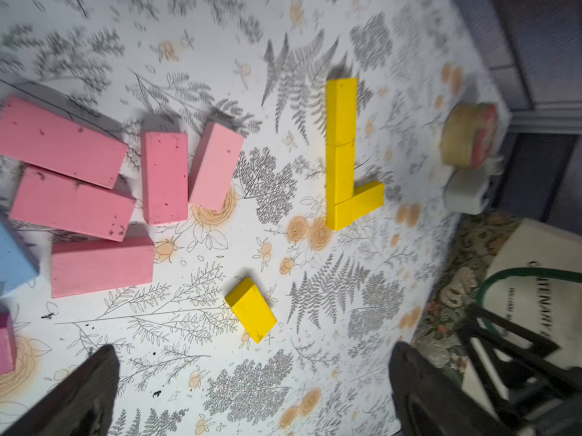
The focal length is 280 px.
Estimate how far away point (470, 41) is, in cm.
42.1
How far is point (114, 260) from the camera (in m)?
0.184
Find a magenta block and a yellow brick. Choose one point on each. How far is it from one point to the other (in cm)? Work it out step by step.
Magenta block: pixel (36, 137), depth: about 14.7 cm
Yellow brick: pixel (247, 303), depth: about 26.2 cm
Offset in the image plane: about 16.6 cm
Depth offset = 26.2 - 14.7 = 11.5 cm
Distance = sqrt(offset in the image plane^2 + depth offset^2) = sqrt(16.6^2 + 11.5^2) = 20.2 cm
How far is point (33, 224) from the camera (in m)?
0.167
